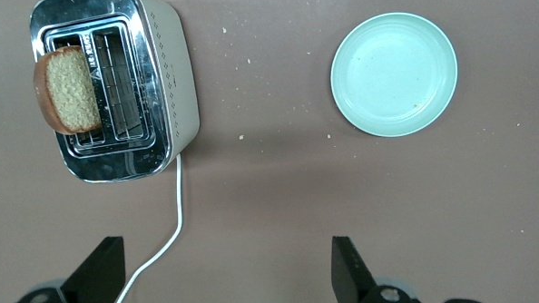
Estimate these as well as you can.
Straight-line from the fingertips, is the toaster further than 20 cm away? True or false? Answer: true
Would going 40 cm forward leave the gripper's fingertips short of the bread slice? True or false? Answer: false
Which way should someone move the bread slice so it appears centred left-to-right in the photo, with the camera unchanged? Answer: right
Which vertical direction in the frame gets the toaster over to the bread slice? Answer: down
